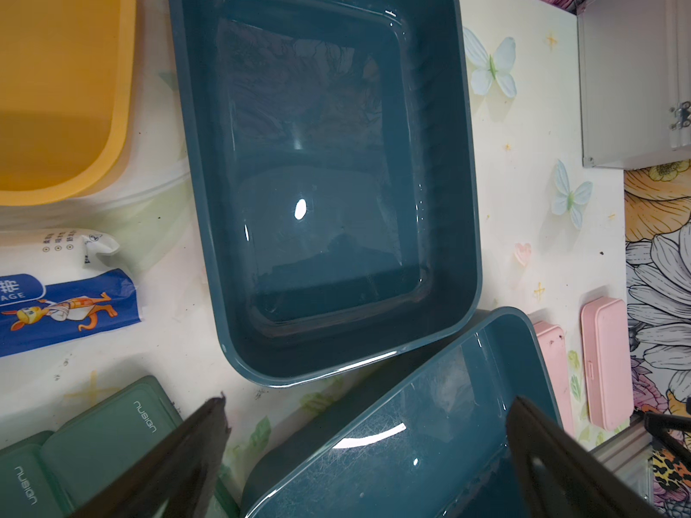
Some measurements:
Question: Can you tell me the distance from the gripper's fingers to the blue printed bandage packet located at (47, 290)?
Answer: 23.5cm.

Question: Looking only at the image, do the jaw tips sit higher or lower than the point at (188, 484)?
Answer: Higher.

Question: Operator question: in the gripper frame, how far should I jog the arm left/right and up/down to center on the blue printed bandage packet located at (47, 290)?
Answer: 21.3cm left; 2.0cm down.

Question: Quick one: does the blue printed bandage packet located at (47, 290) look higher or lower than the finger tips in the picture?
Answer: Higher.

